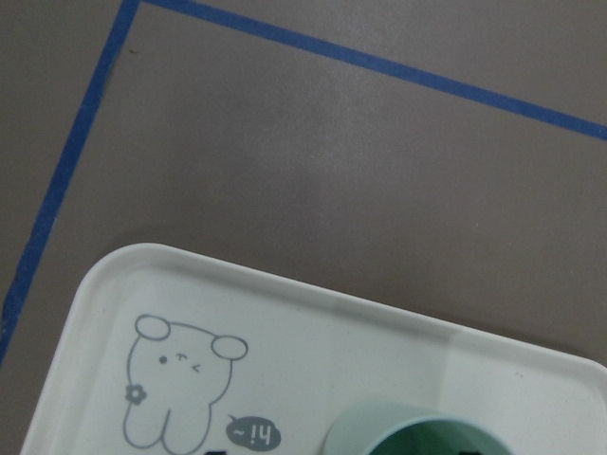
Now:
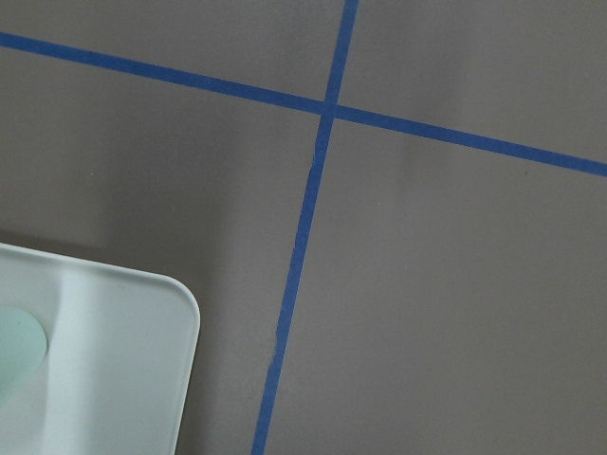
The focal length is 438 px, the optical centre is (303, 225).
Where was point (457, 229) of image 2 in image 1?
out of view
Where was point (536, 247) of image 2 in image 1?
out of view
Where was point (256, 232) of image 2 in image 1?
out of view
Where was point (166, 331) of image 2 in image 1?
[580, 441]
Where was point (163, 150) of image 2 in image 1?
[558, 201]
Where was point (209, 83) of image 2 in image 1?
[602, 131]
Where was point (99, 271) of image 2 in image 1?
[495, 352]
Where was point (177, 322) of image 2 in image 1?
[594, 428]
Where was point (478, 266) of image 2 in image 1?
out of view
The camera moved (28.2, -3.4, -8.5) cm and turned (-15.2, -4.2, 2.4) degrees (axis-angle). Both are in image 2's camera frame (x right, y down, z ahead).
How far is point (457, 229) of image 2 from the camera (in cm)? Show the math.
In image 1: out of view, so can't triangulate
Depth ≈ 34.6 cm
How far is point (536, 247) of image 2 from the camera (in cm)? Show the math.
In image 1: out of view, so can't triangulate
Depth ≈ 35.0 cm
